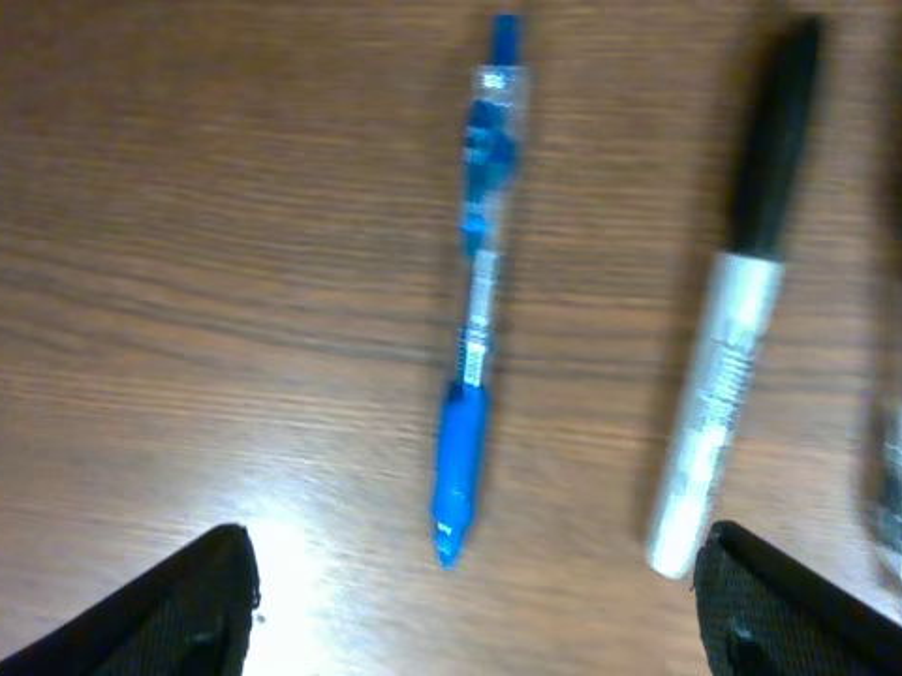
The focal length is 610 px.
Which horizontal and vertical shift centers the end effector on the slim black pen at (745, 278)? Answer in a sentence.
Correction is 5.8cm to the right and 2.5cm up.
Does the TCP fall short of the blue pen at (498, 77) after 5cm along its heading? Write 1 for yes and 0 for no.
1
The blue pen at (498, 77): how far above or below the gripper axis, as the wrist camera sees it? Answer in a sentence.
It's 6.5cm up.
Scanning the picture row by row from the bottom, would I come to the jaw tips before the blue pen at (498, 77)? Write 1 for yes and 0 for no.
1.
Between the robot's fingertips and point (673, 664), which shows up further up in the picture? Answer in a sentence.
The robot's fingertips are further up in the picture.
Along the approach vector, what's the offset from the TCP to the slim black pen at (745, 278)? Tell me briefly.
Around 5.7cm to go.
